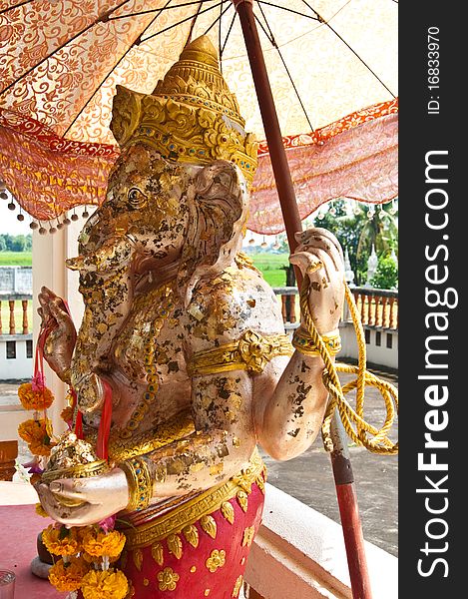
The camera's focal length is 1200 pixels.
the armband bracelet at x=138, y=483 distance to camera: 192.8 cm
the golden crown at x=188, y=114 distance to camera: 212.8 cm
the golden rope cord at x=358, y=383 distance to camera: 205.4 cm
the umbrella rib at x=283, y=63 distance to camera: 273.9 cm
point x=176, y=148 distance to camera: 213.9 cm
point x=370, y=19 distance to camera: 265.1 cm
